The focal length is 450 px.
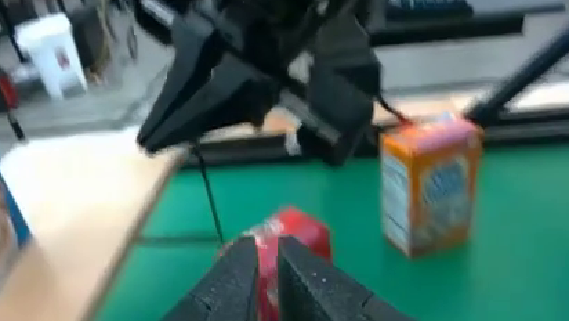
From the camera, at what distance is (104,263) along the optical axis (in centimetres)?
27.3

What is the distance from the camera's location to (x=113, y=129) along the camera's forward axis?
9.634 ft

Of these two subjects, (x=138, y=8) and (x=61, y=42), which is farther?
(x=61, y=42)

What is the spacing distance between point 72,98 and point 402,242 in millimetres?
3682

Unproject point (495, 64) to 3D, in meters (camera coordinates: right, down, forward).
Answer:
(1.367, -0.627, 3.154)

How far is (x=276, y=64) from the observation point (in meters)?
0.28

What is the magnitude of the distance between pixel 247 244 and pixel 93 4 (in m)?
4.77

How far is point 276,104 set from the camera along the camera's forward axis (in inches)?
11.09

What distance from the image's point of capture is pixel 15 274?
0.897ft

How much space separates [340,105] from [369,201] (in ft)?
1.03

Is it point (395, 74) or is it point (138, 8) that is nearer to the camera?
point (138, 8)

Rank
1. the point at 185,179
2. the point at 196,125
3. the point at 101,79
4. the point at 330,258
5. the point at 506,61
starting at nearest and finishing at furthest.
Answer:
the point at 196,125 → the point at 330,258 → the point at 185,179 → the point at 506,61 → the point at 101,79

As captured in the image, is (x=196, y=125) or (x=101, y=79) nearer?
(x=196, y=125)

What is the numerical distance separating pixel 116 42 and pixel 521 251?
4.72 m

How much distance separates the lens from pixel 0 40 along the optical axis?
149.47 inches

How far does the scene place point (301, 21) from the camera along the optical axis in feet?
0.90

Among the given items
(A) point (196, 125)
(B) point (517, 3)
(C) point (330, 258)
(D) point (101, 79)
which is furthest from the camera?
(D) point (101, 79)

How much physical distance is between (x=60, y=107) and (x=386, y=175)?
11.744 ft

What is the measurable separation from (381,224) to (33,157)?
0.38 m

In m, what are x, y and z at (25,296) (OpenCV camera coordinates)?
(-0.160, 0.084, 0.254)

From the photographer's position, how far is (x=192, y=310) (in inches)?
2.61

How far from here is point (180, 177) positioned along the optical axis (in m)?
0.65

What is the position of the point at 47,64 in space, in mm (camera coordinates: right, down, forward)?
(-1906, -776, 3406)
